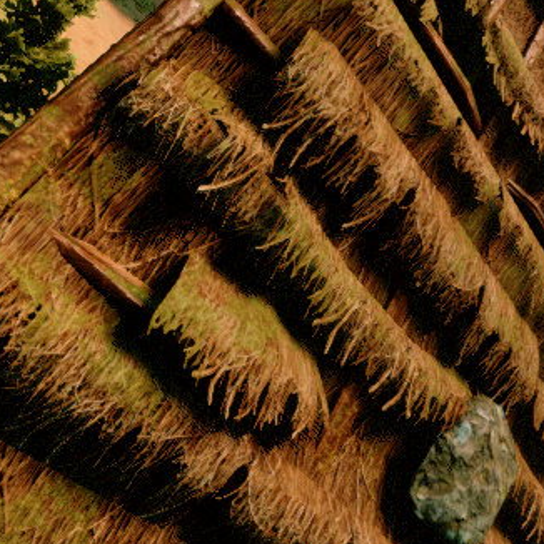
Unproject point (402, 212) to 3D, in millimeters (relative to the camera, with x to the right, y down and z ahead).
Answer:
(887, -399, 3505)

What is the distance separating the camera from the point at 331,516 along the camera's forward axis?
9.14ft

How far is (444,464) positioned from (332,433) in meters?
0.85

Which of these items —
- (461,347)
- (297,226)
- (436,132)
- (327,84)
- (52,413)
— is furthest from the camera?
(461,347)

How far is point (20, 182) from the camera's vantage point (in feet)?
7.09

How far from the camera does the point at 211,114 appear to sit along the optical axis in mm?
2780

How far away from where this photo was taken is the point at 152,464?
2.47 m

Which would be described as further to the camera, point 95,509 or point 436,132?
point 436,132

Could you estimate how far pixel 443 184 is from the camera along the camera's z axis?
364 cm

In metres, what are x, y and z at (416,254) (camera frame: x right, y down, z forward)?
(0.99, -0.12, 3.55)

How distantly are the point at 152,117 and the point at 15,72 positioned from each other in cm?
589

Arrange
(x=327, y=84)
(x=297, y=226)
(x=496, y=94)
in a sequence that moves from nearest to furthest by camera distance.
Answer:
1. (x=297, y=226)
2. (x=327, y=84)
3. (x=496, y=94)

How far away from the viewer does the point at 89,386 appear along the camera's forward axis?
213 cm

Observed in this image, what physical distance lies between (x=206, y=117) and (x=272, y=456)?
168cm

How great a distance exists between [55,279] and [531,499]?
3.85 meters

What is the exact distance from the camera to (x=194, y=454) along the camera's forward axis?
2.36 metres

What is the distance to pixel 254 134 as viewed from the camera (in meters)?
2.78

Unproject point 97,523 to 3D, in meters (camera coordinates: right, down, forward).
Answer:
(-0.71, 1.03, 2.29)

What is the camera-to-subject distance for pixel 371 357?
122 inches

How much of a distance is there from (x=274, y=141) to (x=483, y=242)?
1.89 metres

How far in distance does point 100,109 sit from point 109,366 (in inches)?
42.9

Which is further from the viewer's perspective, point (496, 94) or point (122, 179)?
point (496, 94)

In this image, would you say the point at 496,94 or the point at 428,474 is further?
the point at 496,94
